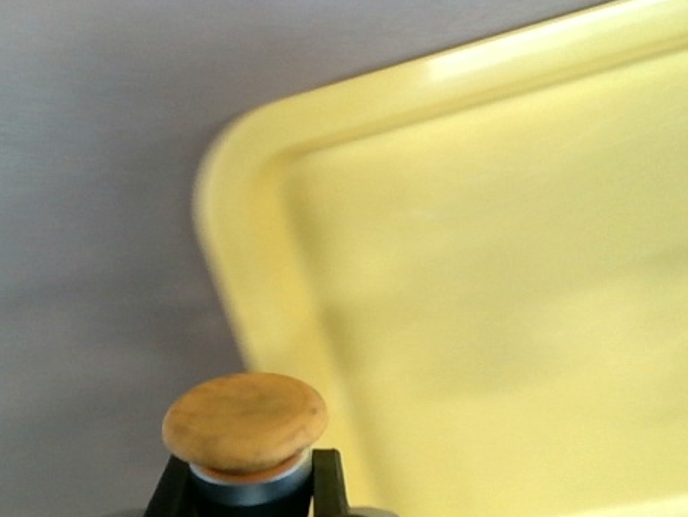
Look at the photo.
More than 30 centimeters between the camera and pixel x=522, y=98? Return JSON.
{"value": false}
Tell me the distance between the camera and pixel x=45, y=510. Answer in cm. Return JSON.
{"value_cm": 27.8}
How far into the scene is pixel x=64, y=113, counting from the camera, in cm? Return JSON.
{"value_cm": 20.6}
What's the z-distance of pixel x=69, y=240 from the camera, in cm? Return JSON.
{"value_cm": 22.5}
Judging from the image, how far is pixel x=531, y=309 from pixel x=522, y=98, in cm? Return JSON.
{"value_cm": 8.2}
i need the depth for pixel x=679, y=98
Answer in cm. Return JSON.
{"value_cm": 20.9}
depth of pixel x=520, y=300
Answer in cm. Return JSON.
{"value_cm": 23.7}
How far off is pixel x=531, y=309 from whoever took this picture, in cm? Return JSON.
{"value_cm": 23.9}
